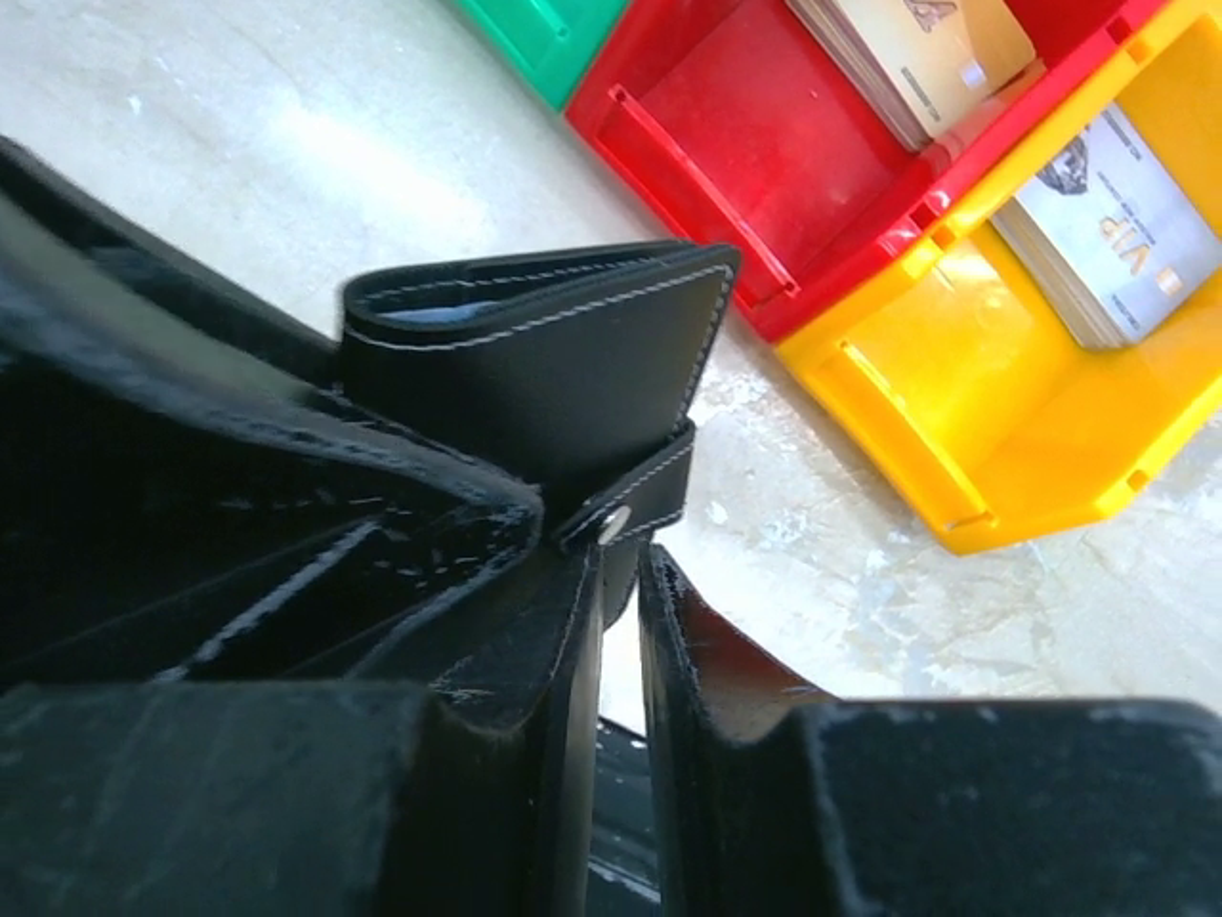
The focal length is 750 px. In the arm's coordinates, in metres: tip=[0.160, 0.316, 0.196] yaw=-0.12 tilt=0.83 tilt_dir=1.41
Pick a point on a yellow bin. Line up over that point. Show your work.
Yellow bin: pixel (1016, 434)
Going straight down, the gripper lands at: (618, 559)
Gap right in the image ~ 0.183 m
Gap up in the image ~ 0.024 m
Image right, in the arm's axes = (cos(yaw), sin(yaw)) = (cos(-0.12), sin(-0.12)) = (0.993, -0.120)
Image up, in the arm's axes = (-sin(yaw), cos(yaw)) = (0.120, 0.993)
Move = gap right * image right + gap up * image up = 0.183 * (0.993, -0.120) + 0.024 * (0.120, 0.993) = (0.185, 0.002) m
Goal = tip + move = (0.160, 0.316) + (0.185, 0.002) = (0.345, 0.318) m
Distance to move = sqrt(0.185**2 + 0.002**2) = 0.185 m
Already lined up (within 0.02 m)? 0.185 >= 0.02, so no
